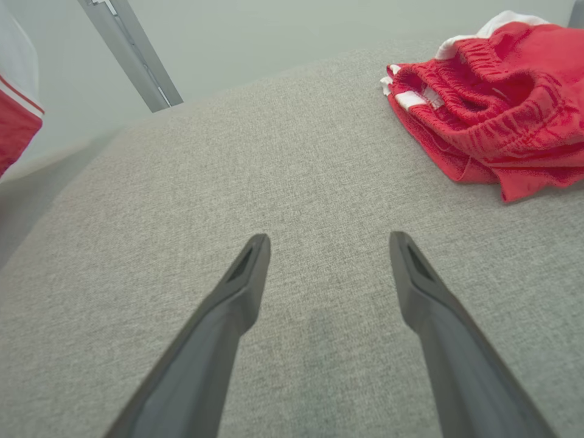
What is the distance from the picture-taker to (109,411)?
0.434 ft

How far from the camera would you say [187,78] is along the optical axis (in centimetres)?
65.9

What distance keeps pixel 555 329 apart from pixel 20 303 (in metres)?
0.276

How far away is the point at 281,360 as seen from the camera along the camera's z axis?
0.414 ft

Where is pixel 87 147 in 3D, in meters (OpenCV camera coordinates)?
(-0.216, -0.076, 0.331)

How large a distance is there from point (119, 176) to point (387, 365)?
0.248 metres

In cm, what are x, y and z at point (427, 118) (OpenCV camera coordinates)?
(8.1, -6.0, 17.3)

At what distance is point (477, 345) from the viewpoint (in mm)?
62

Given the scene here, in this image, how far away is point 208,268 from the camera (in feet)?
0.545

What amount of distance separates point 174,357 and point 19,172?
0.391 metres

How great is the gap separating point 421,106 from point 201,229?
0.524ft

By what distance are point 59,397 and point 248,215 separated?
0.410 feet

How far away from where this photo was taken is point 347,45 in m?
0.639

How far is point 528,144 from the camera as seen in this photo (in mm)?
122

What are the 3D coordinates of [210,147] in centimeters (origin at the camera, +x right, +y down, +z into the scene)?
(-6.7, -5.9, 25.2)

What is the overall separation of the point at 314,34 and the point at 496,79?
0.568m

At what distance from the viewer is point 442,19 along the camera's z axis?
617 millimetres

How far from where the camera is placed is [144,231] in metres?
0.199

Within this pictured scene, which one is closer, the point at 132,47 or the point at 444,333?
the point at 444,333

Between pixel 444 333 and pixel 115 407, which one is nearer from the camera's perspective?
pixel 444 333

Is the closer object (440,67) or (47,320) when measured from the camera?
(47,320)

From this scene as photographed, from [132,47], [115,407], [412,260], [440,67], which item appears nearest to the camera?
[412,260]

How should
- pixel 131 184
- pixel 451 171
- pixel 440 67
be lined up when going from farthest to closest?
pixel 131 184
pixel 440 67
pixel 451 171
